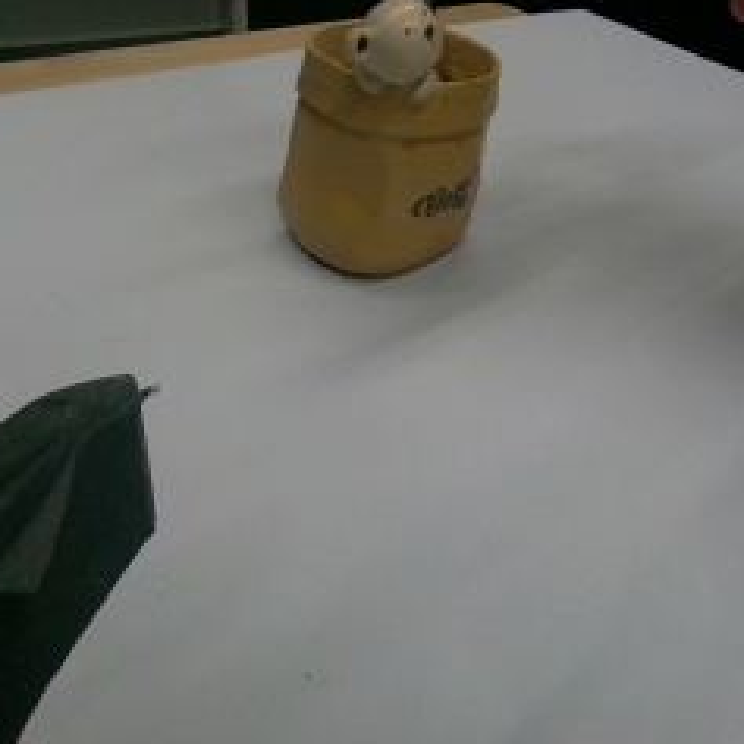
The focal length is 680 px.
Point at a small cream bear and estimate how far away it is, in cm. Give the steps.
Location: (393, 45)
Edge pixels: (346, 40), (440, 50)
Span in the image = √((440 − 346)² + (50 − 40)²) = 95 px
True span ≈ 3.0 cm
Depth = focal length × true span ÷ span in the image = 680 × 3.0 ÷ 95 = 21.5 cm
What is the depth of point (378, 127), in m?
0.236
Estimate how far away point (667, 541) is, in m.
0.201
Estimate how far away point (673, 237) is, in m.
0.340
